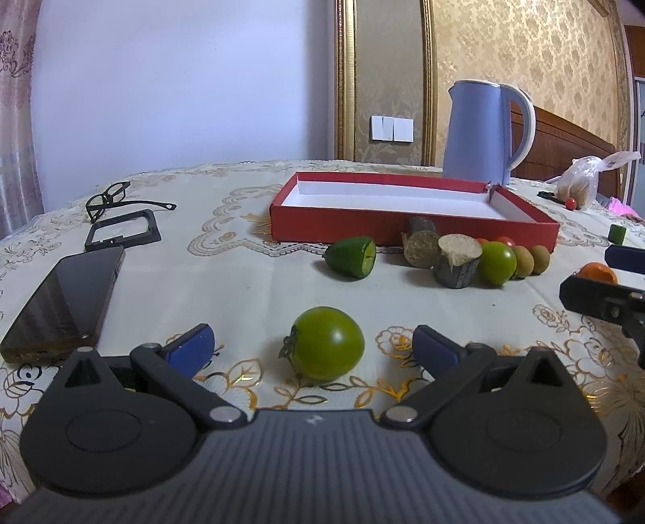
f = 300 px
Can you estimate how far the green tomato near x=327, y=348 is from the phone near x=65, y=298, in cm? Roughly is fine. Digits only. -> 19
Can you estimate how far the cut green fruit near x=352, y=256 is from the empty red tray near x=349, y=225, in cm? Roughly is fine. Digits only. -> 6
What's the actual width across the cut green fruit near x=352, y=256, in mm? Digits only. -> 37
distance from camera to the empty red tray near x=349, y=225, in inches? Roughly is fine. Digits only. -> 10
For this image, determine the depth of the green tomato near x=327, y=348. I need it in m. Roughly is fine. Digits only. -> 0.12
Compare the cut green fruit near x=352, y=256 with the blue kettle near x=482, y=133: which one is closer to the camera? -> cut green fruit
